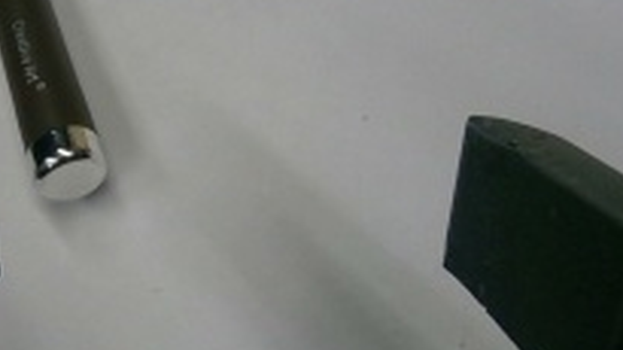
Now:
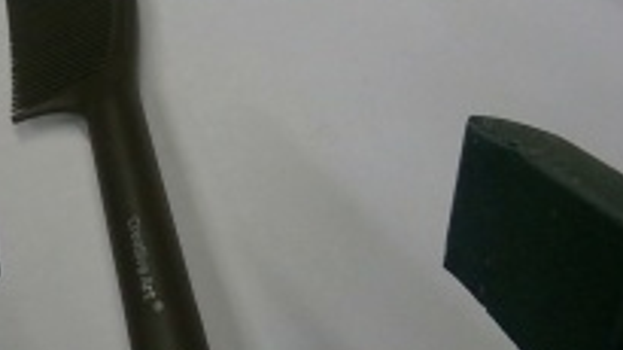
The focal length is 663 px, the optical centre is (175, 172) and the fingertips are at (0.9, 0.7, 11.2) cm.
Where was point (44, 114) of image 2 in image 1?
out of view
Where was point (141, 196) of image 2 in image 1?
[25, 4]
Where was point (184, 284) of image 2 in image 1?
[67, 73]
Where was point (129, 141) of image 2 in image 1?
out of view
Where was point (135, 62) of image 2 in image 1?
out of view
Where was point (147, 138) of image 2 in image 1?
out of view
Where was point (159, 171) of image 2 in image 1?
out of view
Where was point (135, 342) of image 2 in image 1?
[21, 120]
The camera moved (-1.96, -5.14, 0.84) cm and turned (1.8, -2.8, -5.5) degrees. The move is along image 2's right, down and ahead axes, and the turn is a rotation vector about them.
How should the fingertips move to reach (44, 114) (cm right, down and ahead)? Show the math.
In image 1: out of view, so can't triangulate
Estimated depth ≈ 22.3 cm
Right of the camera = (x − centre x) × depth ÷ focal length = (44 − 175) × 22.3 ÷ 663 = -4.4 cm
Down from the camera = (y − centre y) × depth ÷ focal length = (114 − 172) × 22.3 ÷ 663 = -2.0 cm
Offset = (right, down, depth) − fingertips = (-4.4, -2.0, 22.3) − (0.9, 0.7, 11.2) = (-5.3, -2.7, 11.1) cm
Between the fingers? no
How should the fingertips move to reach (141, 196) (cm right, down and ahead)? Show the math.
In image 1: (25, 4)
Lens distortion: small
With the camera's turn undone = (25, 4) rotated by (-1.8, 2.8, 5.5) degrees = (75, 16)
Shift in y = 16 − 196 = -180 px
Pixels from centre = 16 − 172 = -156 px
Depth = (focal length × move down − pixels from centre × move ahead) ÷ shift = (663 × (-5.14) − (-156) × 0.84) ÷ (-180) = (-3407.82 − (-131.04)) ÷ (-180) = -3276.78 ÷ (-180) = 18.2 cm
Right of the camera = (x − centre x) × depth ÷ focal length = (141 − 175) × 18.2 ÷ 663 = -0.9 cm
Down from the camera = (y − centre y) × depth ÷ focal length = (196 − 172) × 18.2 ÷ 663 = 0.7 cm
Offset = (right, down, depth) − fingertips = (-0.9, 0.7, 18.2) − (0.9, 0.7, 11.2) = (-1.8, 0.0, 7.0) cm
Between the fingers? no
